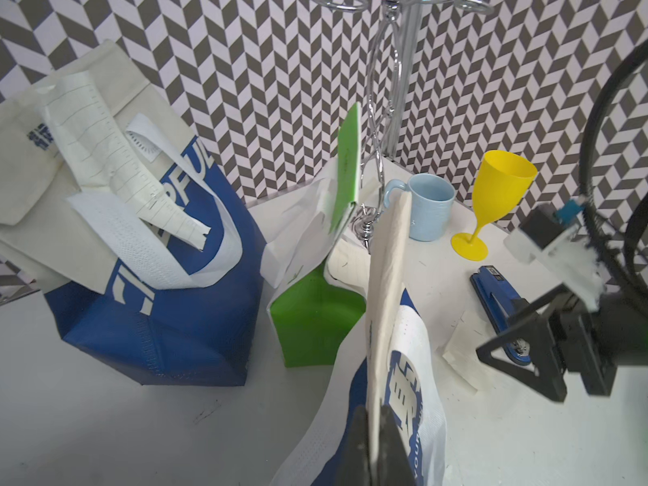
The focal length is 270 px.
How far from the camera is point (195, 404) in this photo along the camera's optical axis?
32.0cm

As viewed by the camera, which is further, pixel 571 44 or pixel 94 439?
pixel 571 44

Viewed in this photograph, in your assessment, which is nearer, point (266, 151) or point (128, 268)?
point (128, 268)

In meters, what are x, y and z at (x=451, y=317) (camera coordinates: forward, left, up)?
(0.398, -0.202, -0.110)

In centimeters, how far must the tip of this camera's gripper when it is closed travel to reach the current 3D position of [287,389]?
26.8

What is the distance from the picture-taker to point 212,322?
0.281m

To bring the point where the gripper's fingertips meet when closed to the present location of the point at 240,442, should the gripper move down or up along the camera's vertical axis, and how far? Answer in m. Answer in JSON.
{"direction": "down", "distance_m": 0.144}

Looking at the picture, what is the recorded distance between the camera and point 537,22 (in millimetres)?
442

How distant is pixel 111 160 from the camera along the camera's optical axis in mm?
221

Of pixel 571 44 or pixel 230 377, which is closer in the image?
pixel 230 377

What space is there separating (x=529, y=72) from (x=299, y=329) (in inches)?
23.00

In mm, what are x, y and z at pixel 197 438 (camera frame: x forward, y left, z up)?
(296, 133, -196)

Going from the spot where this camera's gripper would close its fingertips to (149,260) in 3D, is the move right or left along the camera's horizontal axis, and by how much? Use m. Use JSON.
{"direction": "left", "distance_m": 0.140}

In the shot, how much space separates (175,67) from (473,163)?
0.590 meters

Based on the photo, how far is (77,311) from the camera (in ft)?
0.777

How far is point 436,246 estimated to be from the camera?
51.3 cm

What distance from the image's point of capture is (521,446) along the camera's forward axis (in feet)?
0.906

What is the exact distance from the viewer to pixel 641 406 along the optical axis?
0.301 m

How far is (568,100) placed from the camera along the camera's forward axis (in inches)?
17.37

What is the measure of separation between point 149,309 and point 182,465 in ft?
0.556

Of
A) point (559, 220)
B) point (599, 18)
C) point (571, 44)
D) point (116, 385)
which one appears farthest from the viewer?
point (571, 44)

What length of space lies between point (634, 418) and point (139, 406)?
24.14 inches

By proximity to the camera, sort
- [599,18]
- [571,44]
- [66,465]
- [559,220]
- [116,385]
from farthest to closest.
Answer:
[571,44] > [599,18] > [116,385] > [66,465] > [559,220]

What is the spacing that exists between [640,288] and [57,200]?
0.392m

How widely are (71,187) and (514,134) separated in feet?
2.177

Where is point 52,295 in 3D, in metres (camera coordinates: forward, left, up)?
(0.219, 0.190, -0.036)

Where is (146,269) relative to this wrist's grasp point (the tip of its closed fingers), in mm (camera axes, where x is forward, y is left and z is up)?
(131, 144, 36)
